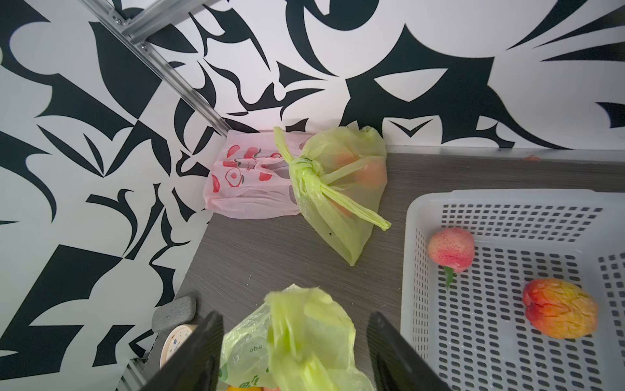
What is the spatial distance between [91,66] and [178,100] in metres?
0.19

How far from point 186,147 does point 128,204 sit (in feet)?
0.72

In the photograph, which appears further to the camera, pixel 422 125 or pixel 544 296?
pixel 422 125

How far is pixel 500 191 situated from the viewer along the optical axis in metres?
0.30

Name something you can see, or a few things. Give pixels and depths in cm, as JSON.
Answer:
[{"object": "knotted green bag", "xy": [337, 189], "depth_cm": 39.0}, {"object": "white basket", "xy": [409, 271], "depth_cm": 31.4}, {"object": "flat pink bag", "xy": [249, 180], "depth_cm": 65.4}]

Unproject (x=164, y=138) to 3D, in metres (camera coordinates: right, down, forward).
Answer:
(-0.397, -0.161, 0.639)

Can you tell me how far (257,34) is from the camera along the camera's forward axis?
422mm

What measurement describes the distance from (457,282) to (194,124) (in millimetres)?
776

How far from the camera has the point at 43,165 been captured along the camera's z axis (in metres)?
0.45

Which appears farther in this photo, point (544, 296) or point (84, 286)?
point (84, 286)

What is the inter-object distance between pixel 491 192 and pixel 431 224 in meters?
0.09

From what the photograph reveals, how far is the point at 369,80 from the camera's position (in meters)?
0.42

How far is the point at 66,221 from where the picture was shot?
49.4 centimetres

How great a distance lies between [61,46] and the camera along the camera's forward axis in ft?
1.49

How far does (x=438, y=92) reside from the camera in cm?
38.8

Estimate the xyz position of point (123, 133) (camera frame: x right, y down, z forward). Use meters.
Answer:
(-0.454, -0.153, 0.559)

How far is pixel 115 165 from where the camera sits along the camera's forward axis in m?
0.55

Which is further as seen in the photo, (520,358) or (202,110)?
(202,110)
